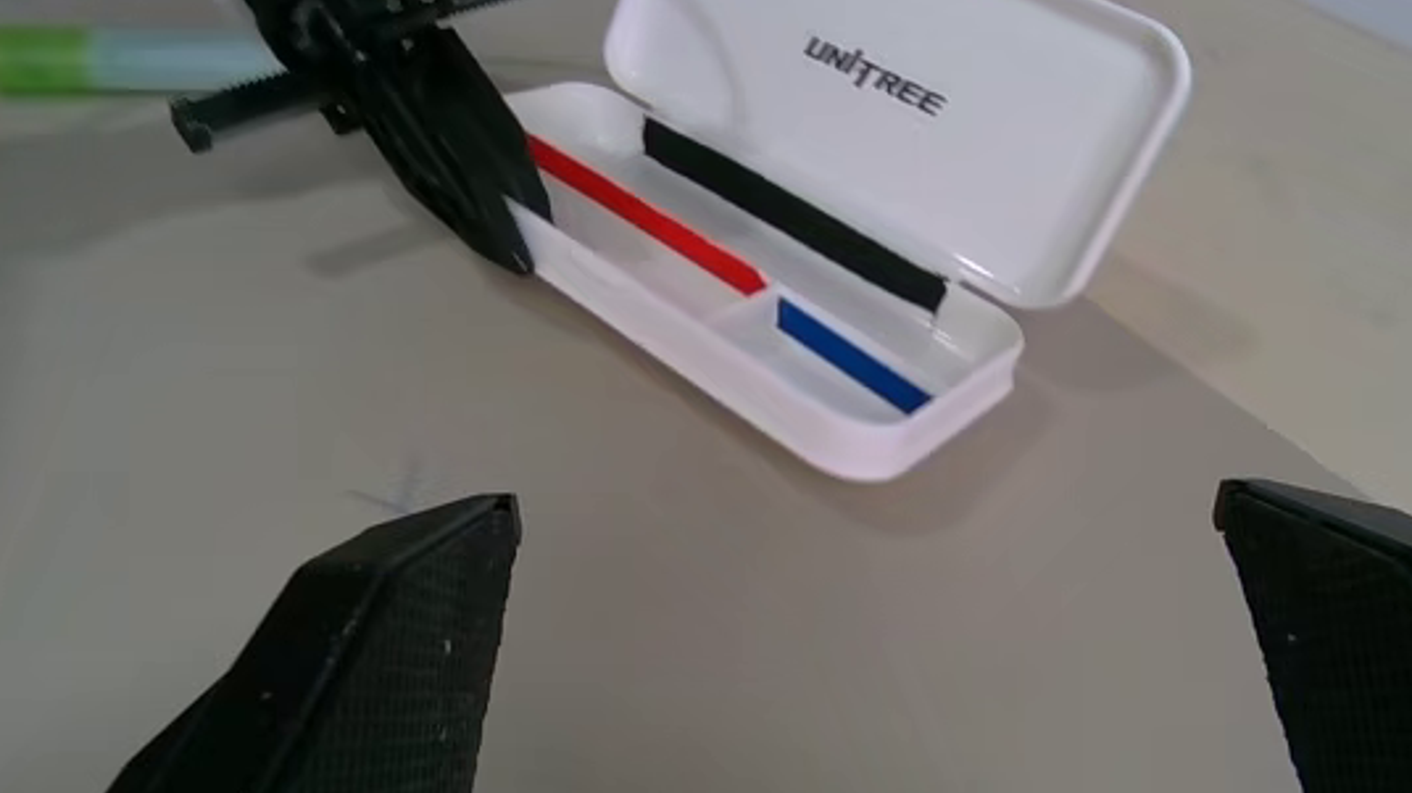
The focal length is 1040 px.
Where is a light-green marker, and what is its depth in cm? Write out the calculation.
Location: (80, 59)
Edges: (125, 30), (125, 96)
Apparent size = 96 - 30 = 66 px
Physical size ≈ 2.4 cm
Depth = focal length × physical size / apparent size = 1040 × 2.4 / 66 = 37.8 cm
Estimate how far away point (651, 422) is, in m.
0.289
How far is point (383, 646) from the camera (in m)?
0.072
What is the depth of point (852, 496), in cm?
28.1
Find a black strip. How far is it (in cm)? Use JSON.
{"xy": [791, 217], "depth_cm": 36.6}
